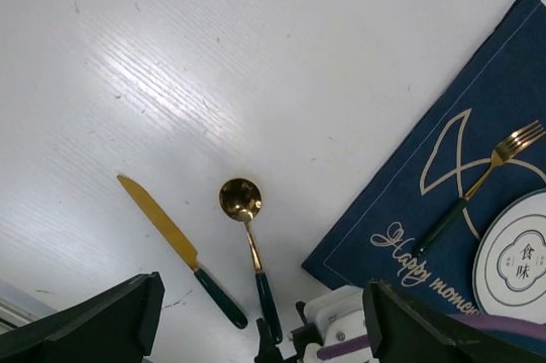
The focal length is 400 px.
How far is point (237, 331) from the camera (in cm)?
42.9
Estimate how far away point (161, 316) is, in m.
0.41
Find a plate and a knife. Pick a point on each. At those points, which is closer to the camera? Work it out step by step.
Plate: at (535, 260), depth ≈ 48.6 cm
Knife: at (168, 228), depth ≈ 38.5 cm
Depths: 38.5 < 48.6
Answer: knife
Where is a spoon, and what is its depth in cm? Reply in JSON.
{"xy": [239, 198], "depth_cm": 38.9}
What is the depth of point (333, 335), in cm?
24.7
